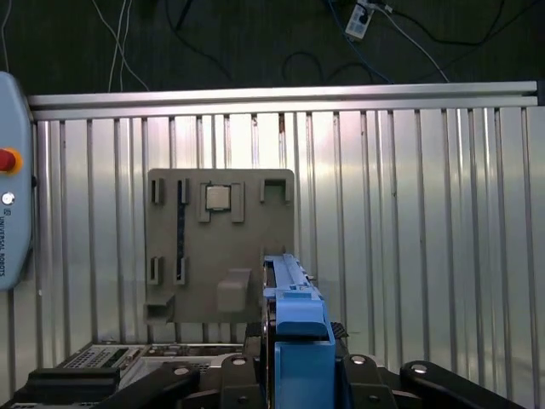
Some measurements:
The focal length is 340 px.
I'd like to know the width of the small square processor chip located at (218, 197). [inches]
approximately 1.3in

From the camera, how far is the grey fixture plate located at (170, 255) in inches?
approximately 18.7in

